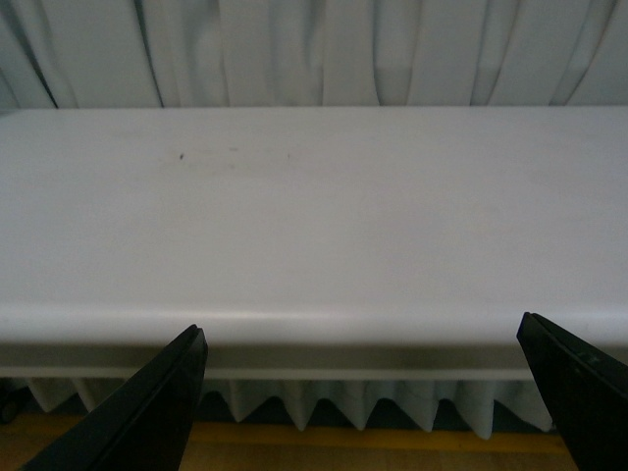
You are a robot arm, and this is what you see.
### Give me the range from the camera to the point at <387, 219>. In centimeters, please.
33.3 cm

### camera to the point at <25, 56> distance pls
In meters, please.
0.564 m

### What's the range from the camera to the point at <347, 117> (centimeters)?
57.9 cm

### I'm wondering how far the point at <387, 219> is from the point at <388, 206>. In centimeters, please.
2.2 cm

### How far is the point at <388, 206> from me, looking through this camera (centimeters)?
35.1 cm

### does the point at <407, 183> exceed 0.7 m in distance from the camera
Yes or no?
no

